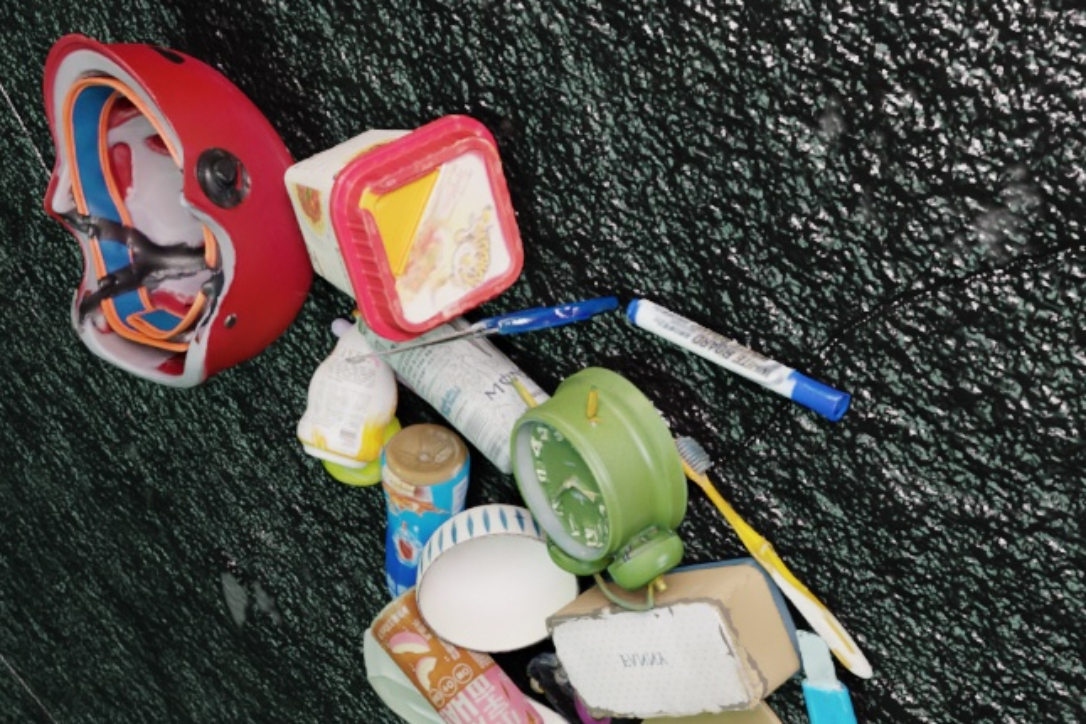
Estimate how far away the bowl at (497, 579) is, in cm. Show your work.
Edge pixels: (416, 584), (580, 585)
Physical size across the view ≈ 11.8 cm
Size in pixels = √((580 - 416)² + (585 - 584)²) = 164 px
Focal length ≈ 1540 px
Depth = focal length × physical size / size in pixels = 1540 × 11.8 / 164 = 110.8 cm
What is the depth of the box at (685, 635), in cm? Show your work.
Edge pixels: (563, 668), (789, 617)
Physical size across the view ≈ 15.4 cm
Size in pixels = √((789 - 563)² + (668 - 617)²) = 232 px
Depth = focal length × physical size / size in pixels = 1540 × 15.4 / 232 = 102.2 cm
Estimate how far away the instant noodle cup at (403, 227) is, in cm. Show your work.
Edge pixels: (312, 260), (509, 191)
Physical size across the view ≈ 12.9 cm
Size in pixels = √((509 - 312)² + (260 - 191)²) = 209 px
Depth = focal length × physical size / size in pixels = 1540 × 12.9 / 209 = 95.1 cm
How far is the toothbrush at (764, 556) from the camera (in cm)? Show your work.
Edge pixels: (676, 440), (866, 677)
Physical size across the view ≈ 18.8 cm
Size in pixels = √((866 - 676)² + (677 - 440)²) = 304 px
Depth = focal length × physical size / size in pixels = 1540 × 18.8 / 304 = 95.2 cm
